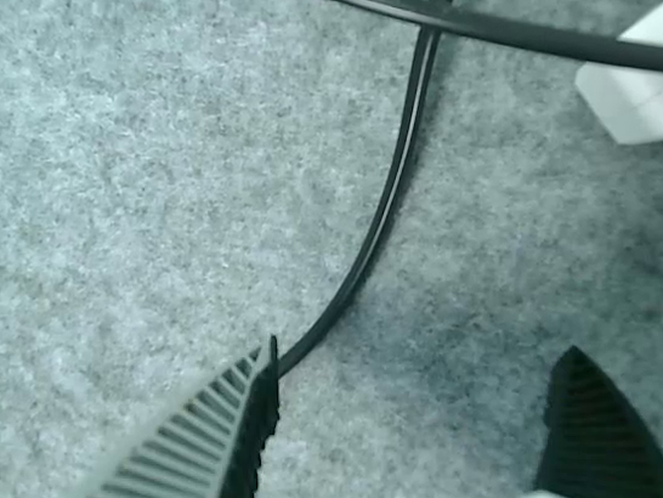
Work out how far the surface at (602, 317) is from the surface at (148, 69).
0.150 m

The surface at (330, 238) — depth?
0.170 m

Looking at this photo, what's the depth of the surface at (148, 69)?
0.167 m

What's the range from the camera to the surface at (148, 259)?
0.178 m

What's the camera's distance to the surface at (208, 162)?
0.170 m

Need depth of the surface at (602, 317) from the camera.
0.154 m

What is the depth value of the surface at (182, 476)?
0.083 m

